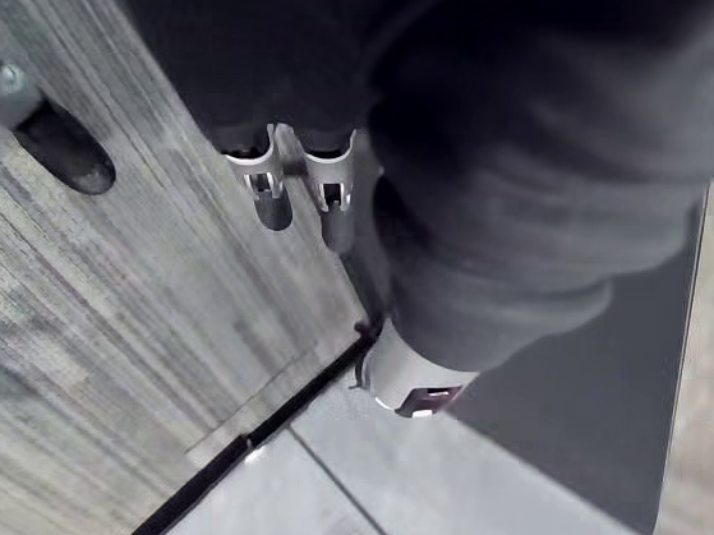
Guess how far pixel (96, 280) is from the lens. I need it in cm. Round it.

About 59 centimeters.

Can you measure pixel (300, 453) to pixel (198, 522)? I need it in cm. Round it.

It comes to 19 centimeters.

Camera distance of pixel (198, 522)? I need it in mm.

Pixel (198, 522) sits about 653 millimeters away.

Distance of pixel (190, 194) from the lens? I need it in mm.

About 634 millimeters.

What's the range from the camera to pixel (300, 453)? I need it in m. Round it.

0.69 meters, roughly.

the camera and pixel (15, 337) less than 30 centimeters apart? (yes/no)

No.

